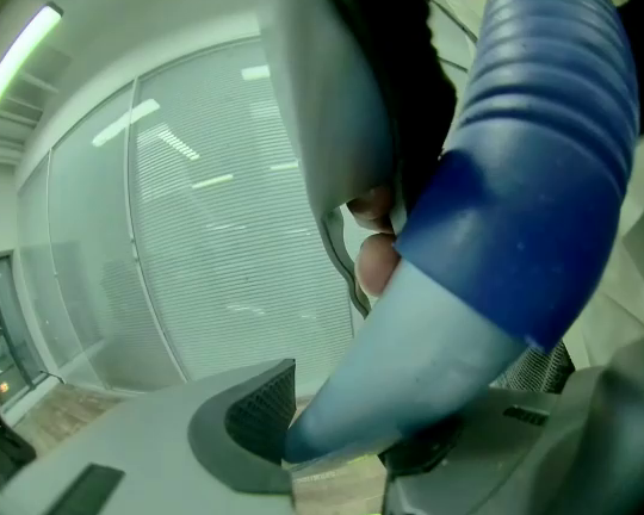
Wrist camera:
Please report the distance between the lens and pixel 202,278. 0.904 meters.
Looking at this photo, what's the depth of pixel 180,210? 0.838 meters.
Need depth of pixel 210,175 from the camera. 0.841 meters.
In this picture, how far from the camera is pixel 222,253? 0.904 meters.
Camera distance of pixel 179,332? 0.920 meters.
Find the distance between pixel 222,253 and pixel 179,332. 0.627 meters.
